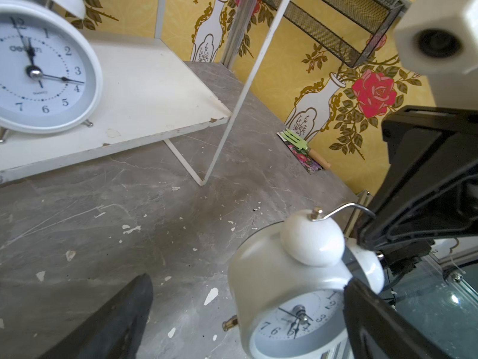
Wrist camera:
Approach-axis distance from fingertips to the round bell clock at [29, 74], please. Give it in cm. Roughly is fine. 8 cm
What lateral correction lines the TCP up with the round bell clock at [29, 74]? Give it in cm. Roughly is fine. left by 13 cm
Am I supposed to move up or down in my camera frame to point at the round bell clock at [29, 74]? up
